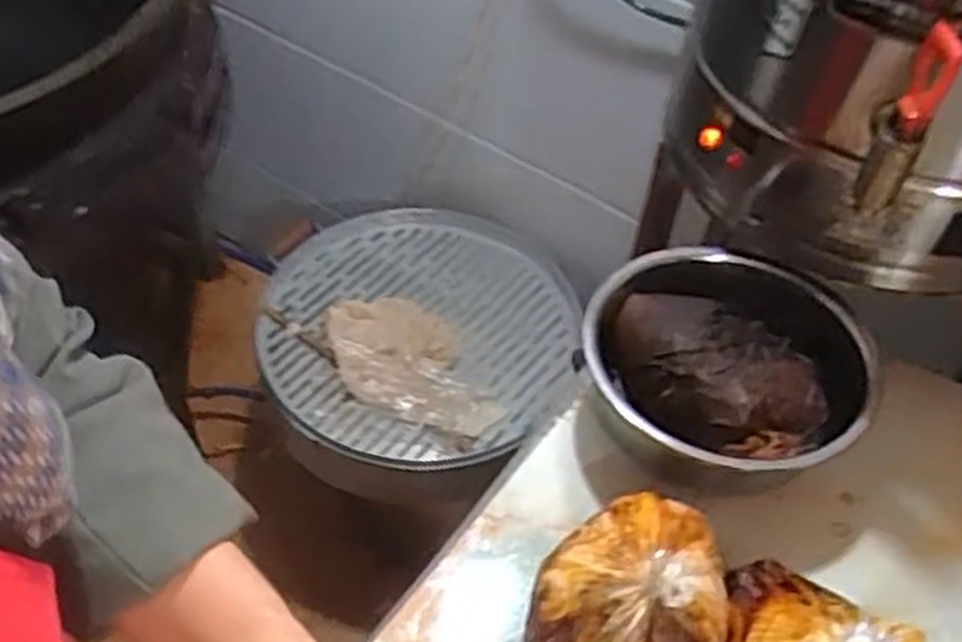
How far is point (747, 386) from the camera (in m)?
0.648
